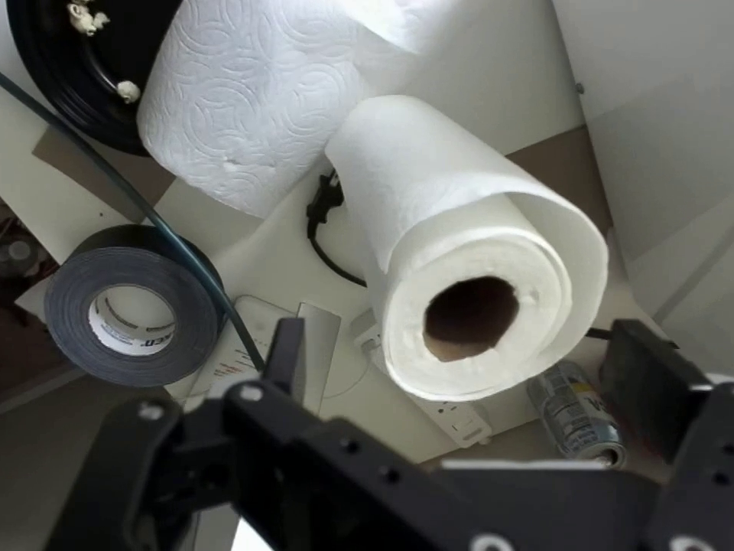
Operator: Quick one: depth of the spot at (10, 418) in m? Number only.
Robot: 1.197
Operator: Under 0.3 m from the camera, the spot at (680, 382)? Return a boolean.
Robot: True
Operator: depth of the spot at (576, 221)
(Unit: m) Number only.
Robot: 0.233
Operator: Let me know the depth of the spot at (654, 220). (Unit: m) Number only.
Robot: 0.437
